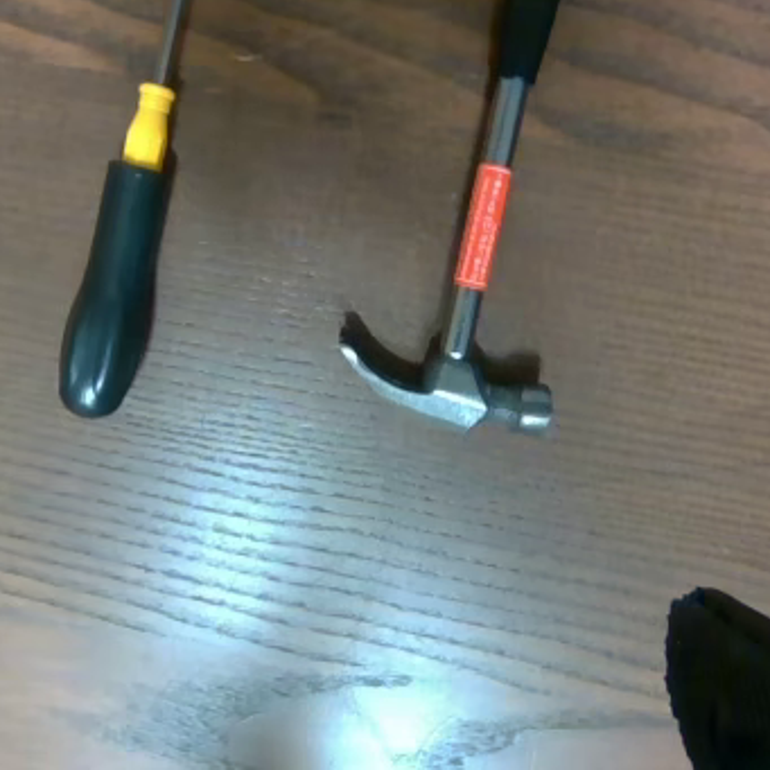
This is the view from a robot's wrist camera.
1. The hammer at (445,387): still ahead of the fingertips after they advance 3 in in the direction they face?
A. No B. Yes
B.
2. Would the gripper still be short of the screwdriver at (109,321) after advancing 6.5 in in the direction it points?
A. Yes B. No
B.
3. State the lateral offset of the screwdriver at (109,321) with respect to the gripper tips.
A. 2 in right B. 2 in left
B.
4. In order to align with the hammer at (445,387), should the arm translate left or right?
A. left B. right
B.
